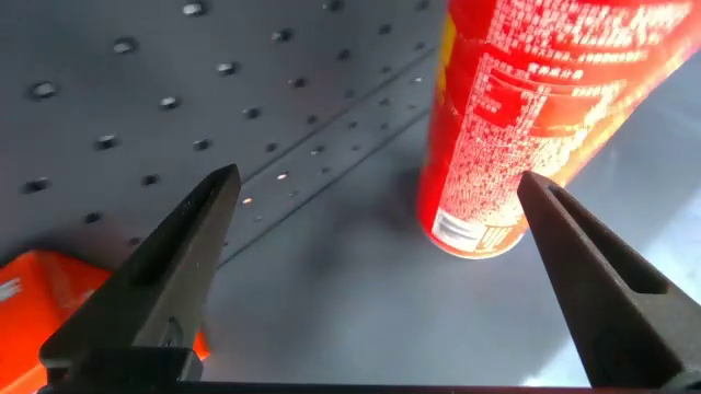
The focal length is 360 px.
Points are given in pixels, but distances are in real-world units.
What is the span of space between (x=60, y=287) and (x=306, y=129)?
11.9cm

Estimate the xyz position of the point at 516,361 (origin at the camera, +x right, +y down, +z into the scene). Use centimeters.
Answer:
(8.5, 8.4, 18.7)

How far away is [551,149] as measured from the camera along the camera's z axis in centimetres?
12.2

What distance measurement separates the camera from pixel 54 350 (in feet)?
0.207

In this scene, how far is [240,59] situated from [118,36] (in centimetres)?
4.1

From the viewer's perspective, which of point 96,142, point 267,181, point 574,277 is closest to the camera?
point 574,277

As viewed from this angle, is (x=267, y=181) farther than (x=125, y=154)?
Yes

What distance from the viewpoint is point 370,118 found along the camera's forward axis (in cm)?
21.6

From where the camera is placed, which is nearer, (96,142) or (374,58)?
(96,142)

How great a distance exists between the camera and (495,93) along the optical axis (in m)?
0.110

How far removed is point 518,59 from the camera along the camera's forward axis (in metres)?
0.098

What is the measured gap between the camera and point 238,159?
170mm

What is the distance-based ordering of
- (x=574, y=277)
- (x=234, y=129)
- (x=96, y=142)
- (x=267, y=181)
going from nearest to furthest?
1. (x=574, y=277)
2. (x=96, y=142)
3. (x=234, y=129)
4. (x=267, y=181)

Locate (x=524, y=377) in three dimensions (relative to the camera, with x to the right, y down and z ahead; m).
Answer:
(0.087, 0.090, 0.184)

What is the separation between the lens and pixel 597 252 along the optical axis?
8.8cm

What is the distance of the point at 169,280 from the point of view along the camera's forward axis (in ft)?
0.256

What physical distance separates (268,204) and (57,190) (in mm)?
102

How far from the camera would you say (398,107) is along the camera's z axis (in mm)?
228

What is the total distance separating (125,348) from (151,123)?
9.2 cm

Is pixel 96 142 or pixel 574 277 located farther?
pixel 96 142

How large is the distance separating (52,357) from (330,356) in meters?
0.149

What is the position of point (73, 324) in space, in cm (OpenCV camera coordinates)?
(-5.3, 2.4, 6.8)

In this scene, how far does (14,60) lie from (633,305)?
0.524ft
